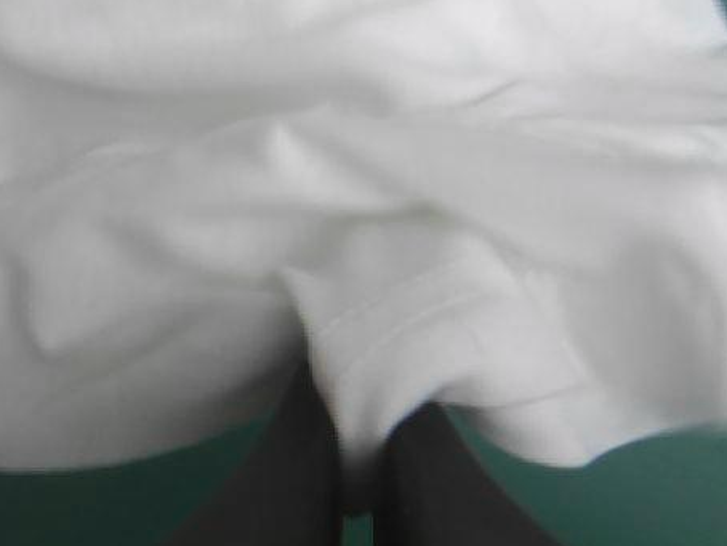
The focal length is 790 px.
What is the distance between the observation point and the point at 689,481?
240 millimetres

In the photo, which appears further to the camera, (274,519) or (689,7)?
(689,7)

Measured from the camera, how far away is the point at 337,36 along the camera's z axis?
172 millimetres

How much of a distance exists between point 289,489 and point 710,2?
6.69 inches

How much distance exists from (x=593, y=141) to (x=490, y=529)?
12.6 centimetres

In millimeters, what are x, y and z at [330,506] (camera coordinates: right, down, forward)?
(-4, 26, 90)

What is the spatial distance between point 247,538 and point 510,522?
1.00 inches

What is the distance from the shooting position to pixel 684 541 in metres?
0.247

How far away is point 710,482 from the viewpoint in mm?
241

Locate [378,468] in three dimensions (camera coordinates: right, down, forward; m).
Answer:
(0.002, 0.024, 0.101)

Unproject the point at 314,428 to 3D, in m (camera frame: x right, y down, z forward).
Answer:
(-0.006, 0.019, 0.098)

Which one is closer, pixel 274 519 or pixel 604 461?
pixel 274 519

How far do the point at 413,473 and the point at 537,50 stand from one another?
128 mm

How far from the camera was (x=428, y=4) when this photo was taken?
175 millimetres

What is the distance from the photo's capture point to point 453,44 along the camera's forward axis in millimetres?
178

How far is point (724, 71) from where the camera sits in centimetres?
19.8

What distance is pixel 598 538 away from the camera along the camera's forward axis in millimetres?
244

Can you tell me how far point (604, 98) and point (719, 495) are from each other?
0.129 m

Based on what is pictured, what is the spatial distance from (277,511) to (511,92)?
130 millimetres

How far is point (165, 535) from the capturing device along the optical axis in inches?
9.08
